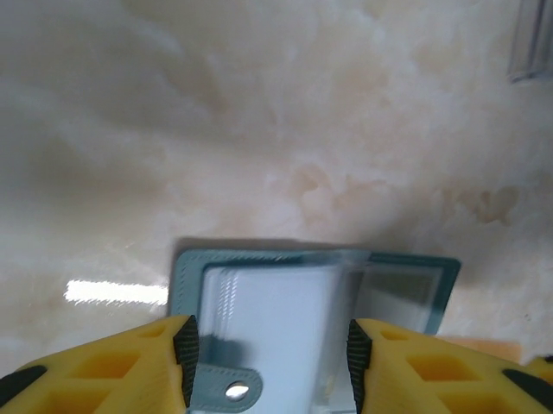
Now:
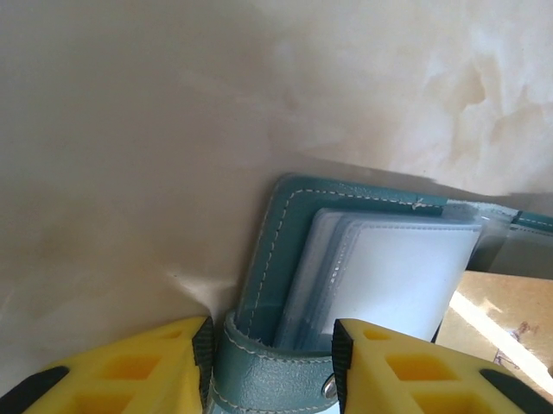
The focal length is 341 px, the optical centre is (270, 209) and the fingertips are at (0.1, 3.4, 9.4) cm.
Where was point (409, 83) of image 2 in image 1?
[256, 188]
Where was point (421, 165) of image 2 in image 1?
[283, 231]
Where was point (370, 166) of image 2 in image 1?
[243, 237]
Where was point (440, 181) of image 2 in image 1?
[302, 239]
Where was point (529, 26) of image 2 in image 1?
[334, 144]
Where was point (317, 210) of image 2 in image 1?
[205, 269]
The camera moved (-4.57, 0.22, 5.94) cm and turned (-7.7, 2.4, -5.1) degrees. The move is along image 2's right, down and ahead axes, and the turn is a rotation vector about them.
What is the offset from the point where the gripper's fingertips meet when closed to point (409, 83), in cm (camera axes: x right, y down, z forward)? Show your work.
Same point in image 1: (256, 188)
Lens distortion: small
Without the rotation = (256, 188) rotated by (7.7, -2.4, 5.1) degrees = (245, 139)
Shift in x = 245 - 409 = -164 px
Pixels from centre = 245 - 270 = -25 px
Depth = (focal length × move right - pixels from centre × move ahead) / shift = (341 × (-4.57) - (-25) × 5.94) / (-164) = (-1558.37 - (-148.5)) / (-164) = -1409.87 / (-164) = 8.6 cm
Right of the camera = (x - centre x) × depth / focal length = (409 - 270) × 8.6 / 341 = 3.5 cm
Down from the camera = (y - centre y) × depth / focal length = (83 - 209) × 8.6 / 341 = -3.2 cm
From the fingertips = (right, down, depth) - fingertips = (3.5, -3.2, 8.6) - (0.1, 3.4, 9.4) = (3.4, -6.6, -0.8) cm
Between the fingers? no
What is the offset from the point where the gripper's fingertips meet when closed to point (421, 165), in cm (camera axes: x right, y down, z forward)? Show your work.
Same point in image 1: (283, 231)
Lens distortion: small
Without the rotation = (283, 231) rotated by (7.7, -2.4, 5.1) degrees = (269, 186)
Shift in x = 269 - 421 = -152 px
Pixels from centre = 269 - 270 = -1 px
Depth = (focal length × move right - pixels from centre × move ahead) / shift = (341 × (-4.57) - (-1) × 5.94) / (-152) = (-1558.37 - (-5.94)) / (-152) = -1552.43 / (-152) = 10.2 cm
Right of the camera = (x - centre x) × depth / focal length = (421 - 270) × 10.2 / 341 = 4.5 cm
Down from the camera = (y - centre y) × depth / focal length = (165 - 209) × 10.2 / 341 = -1.3 cm
From the fingertips = (right, down, depth) - fingertips = (4.5, -1.3, 10.2) - (0.1, 3.4, 9.4) = (4.4, -4.7, 0.8) cm
Between the fingers? no
